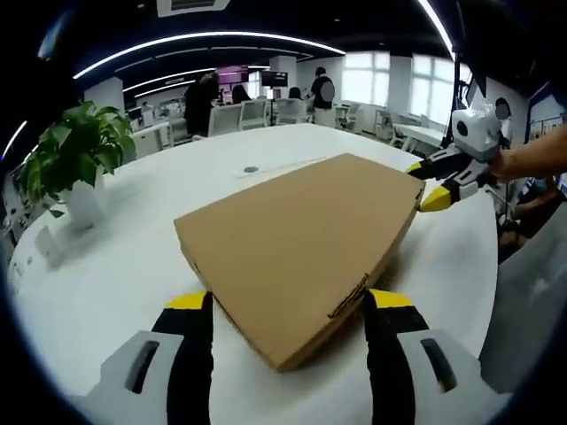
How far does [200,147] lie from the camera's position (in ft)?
2.349

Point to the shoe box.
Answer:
(302, 244)

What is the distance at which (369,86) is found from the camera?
161.24 inches

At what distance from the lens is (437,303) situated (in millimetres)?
162

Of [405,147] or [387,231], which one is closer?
[387,231]

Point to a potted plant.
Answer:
[74,155]

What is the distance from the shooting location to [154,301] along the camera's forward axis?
0.168m

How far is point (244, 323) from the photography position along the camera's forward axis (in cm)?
8.2

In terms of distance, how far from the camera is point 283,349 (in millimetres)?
71

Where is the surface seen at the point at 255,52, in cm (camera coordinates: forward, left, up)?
(435.9, 110.8, 508.1)

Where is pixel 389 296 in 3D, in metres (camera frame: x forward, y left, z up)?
(0.093, -0.060, -0.051)

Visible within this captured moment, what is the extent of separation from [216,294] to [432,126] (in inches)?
200.33

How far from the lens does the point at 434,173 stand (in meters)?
0.224

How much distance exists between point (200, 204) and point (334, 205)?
0.284 m

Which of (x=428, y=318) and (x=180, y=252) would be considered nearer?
(x=428, y=318)

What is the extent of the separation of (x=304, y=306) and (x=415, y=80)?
5493 mm

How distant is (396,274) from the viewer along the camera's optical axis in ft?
0.686

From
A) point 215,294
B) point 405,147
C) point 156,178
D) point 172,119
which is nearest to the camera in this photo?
point 215,294

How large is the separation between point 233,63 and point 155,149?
4.867 meters

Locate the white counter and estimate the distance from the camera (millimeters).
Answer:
[132, 247], 236 millimeters
